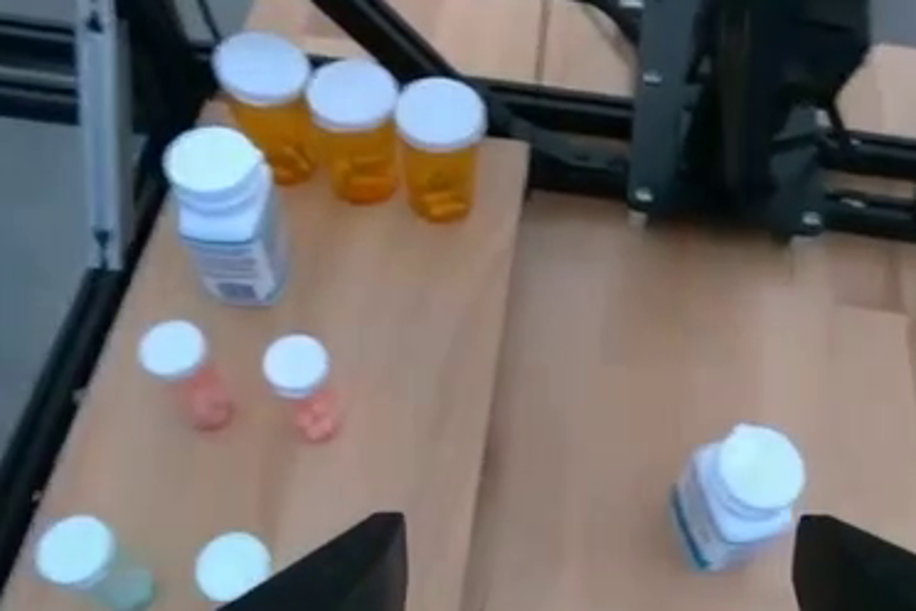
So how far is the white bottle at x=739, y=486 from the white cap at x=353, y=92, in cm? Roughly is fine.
27
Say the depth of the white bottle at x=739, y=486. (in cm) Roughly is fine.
35
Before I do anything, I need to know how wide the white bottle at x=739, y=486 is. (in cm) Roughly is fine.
5
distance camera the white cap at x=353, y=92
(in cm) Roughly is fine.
40
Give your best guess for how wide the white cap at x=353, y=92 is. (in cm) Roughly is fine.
5
